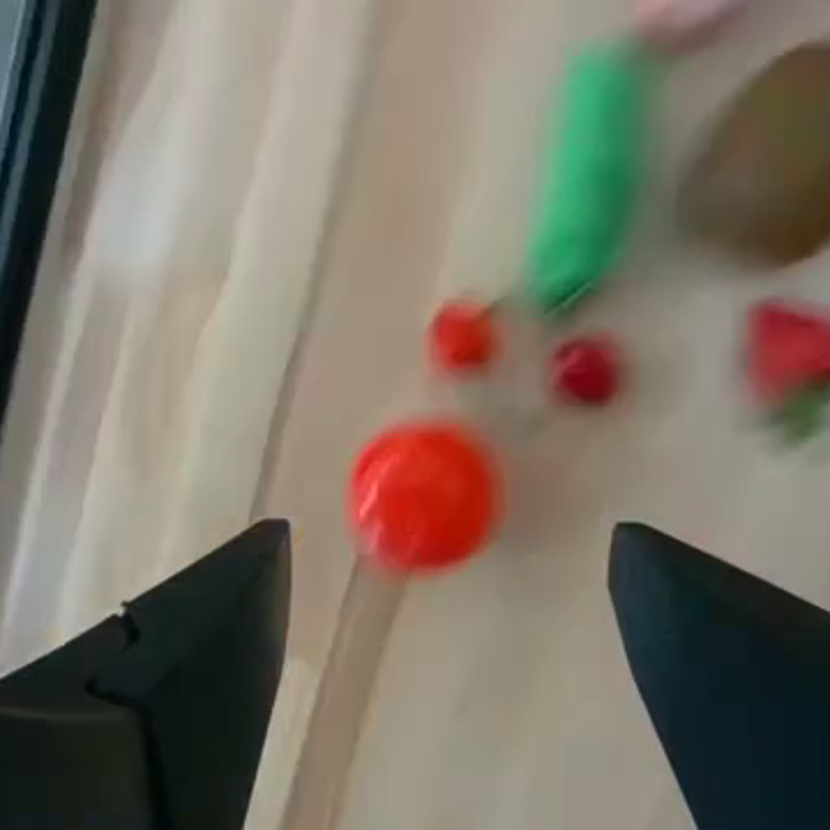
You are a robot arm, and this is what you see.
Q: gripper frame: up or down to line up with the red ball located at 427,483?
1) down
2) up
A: 1)
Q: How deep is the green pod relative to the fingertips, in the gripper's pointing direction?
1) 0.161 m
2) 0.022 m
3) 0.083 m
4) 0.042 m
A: 1)
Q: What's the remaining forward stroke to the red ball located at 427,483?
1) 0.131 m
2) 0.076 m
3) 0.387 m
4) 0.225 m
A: 1)
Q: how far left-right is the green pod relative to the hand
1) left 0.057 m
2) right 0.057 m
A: 2)
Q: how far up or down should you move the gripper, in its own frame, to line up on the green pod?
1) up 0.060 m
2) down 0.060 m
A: 1)
